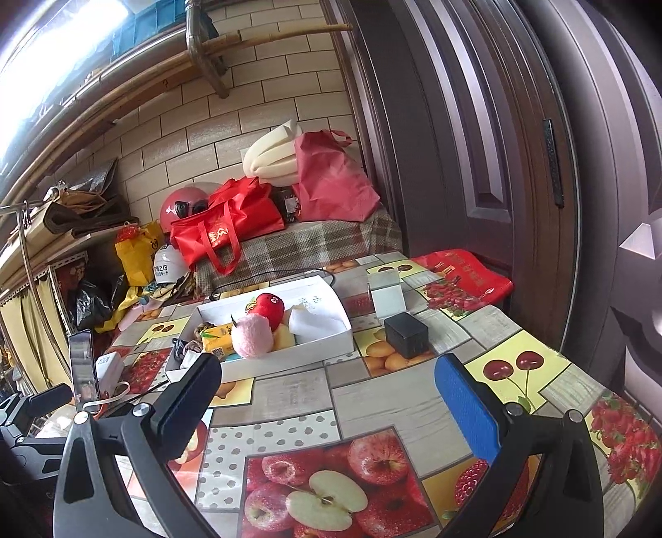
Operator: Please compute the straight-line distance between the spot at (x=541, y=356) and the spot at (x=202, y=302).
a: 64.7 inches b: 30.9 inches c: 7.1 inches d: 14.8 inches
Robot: b
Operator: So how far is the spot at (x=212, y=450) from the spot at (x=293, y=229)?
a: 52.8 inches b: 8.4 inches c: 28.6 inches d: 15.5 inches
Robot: c
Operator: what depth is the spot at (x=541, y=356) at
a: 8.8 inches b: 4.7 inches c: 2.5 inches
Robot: a
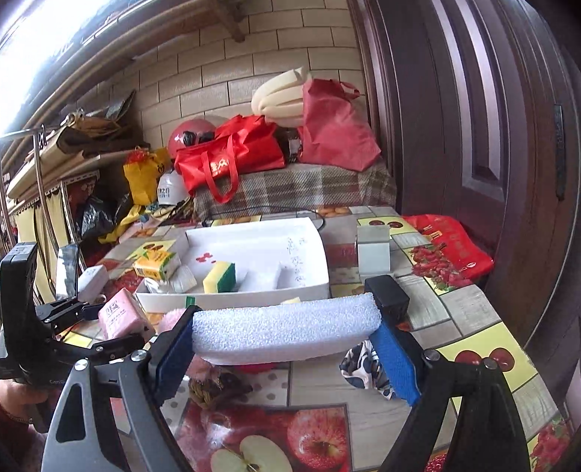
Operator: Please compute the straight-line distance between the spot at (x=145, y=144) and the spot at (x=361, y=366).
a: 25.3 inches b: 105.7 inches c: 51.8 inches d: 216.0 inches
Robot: c
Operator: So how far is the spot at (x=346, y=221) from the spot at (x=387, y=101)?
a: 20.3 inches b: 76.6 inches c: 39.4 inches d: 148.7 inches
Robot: a
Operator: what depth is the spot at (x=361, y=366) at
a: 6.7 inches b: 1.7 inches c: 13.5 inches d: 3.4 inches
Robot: a
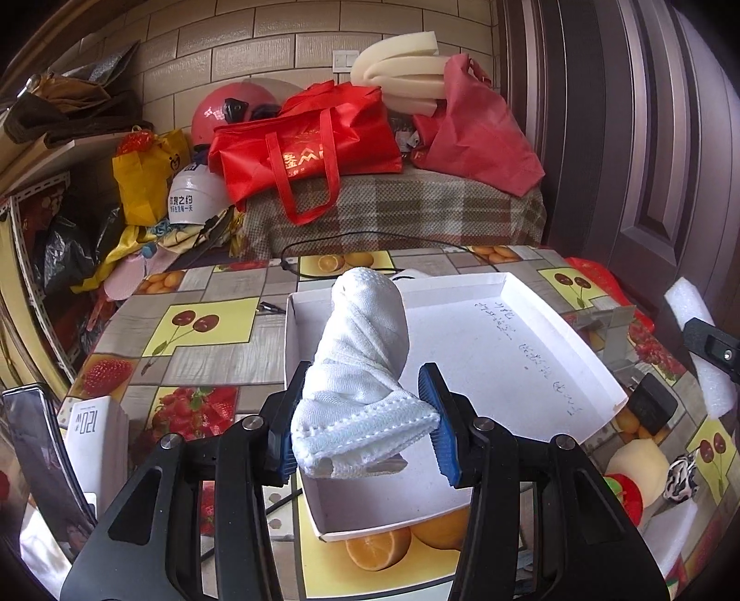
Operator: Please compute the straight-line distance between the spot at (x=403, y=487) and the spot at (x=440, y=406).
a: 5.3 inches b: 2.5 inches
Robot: a
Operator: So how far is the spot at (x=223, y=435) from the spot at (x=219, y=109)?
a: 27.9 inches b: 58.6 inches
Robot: a
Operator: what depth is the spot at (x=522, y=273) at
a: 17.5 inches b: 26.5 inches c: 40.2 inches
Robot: a
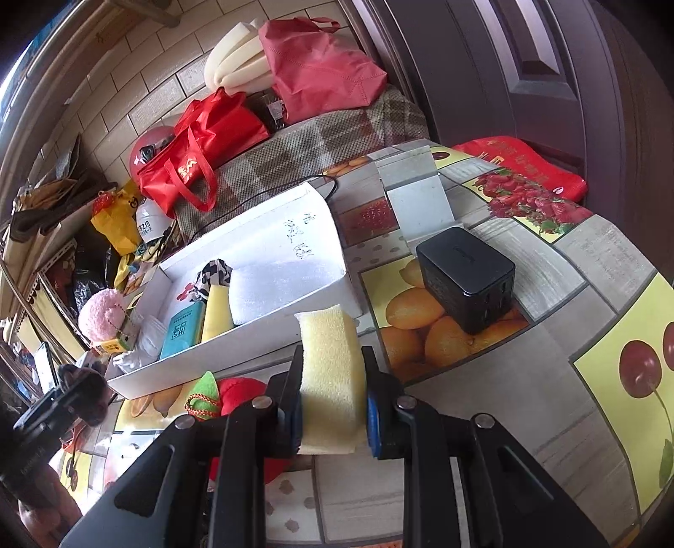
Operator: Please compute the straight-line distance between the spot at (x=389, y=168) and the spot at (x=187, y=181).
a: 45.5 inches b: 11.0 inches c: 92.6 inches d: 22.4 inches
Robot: d
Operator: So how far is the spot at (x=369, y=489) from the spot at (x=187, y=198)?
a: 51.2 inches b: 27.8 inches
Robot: b
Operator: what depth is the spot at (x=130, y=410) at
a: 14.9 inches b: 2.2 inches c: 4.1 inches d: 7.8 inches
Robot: d
